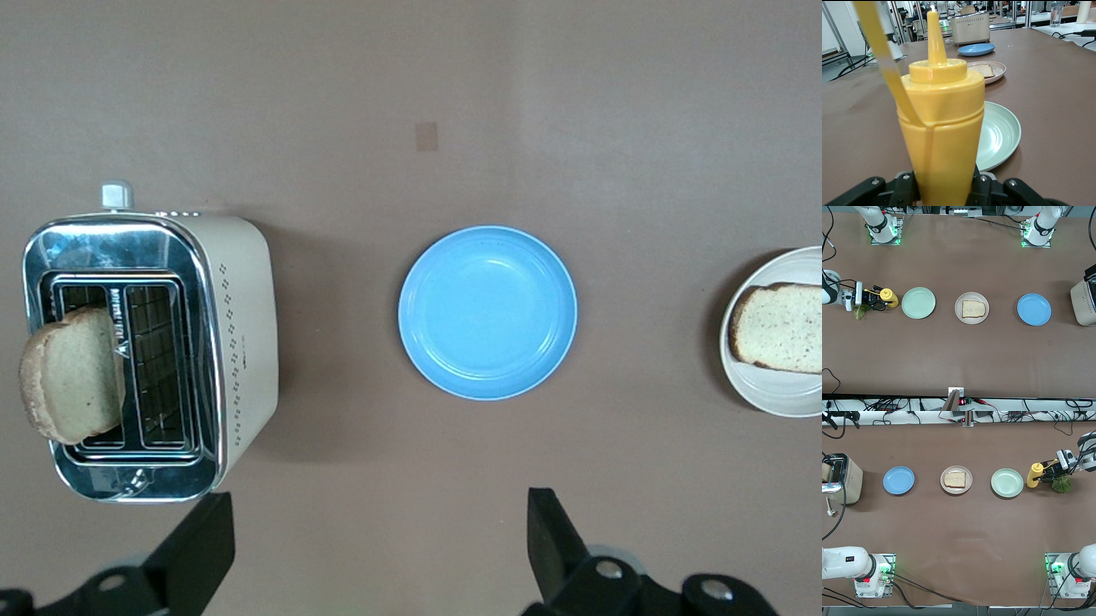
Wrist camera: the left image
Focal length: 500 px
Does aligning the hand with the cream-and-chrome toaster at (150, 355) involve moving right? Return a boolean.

False

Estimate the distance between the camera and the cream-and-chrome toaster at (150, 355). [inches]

I'd say 16.6 inches.

